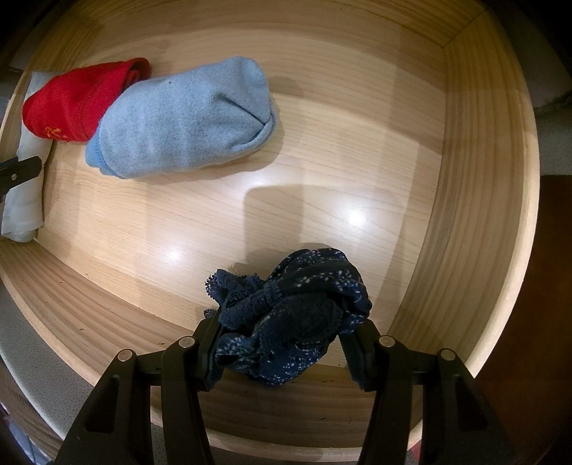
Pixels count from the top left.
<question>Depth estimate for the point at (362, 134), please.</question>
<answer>0.101 meters</answer>
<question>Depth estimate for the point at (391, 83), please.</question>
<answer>0.094 meters</answer>
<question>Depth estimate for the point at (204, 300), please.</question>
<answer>0.119 meters</answer>
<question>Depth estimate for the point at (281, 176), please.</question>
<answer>0.106 meters</answer>
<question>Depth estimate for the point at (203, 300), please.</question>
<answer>0.119 meters</answer>
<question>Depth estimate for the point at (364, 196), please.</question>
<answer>0.107 meters</answer>
